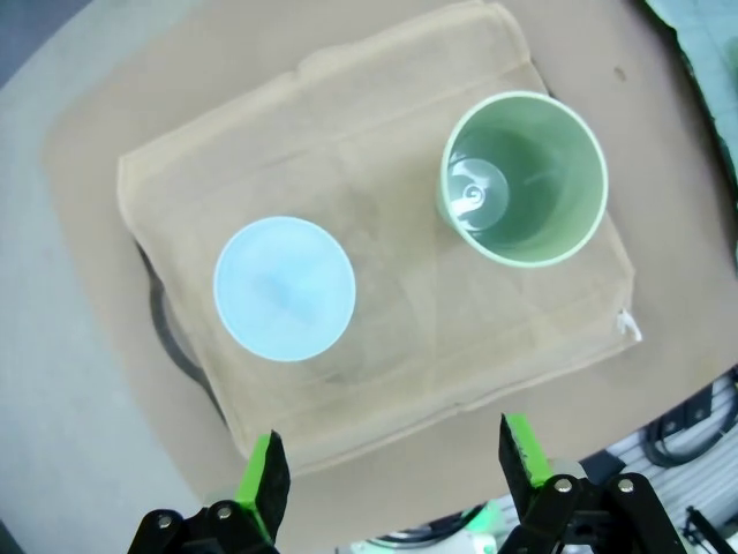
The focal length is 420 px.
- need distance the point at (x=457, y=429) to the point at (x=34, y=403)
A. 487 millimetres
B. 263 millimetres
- A
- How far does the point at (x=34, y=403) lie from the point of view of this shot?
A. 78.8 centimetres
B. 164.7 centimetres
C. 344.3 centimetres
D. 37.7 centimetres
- D
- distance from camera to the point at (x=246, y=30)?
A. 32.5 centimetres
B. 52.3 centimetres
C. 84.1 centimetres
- A
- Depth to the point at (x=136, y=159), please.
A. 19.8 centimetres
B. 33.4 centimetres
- B
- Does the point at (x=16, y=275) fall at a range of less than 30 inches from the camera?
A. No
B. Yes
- B
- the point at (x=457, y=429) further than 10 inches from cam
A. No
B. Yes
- B
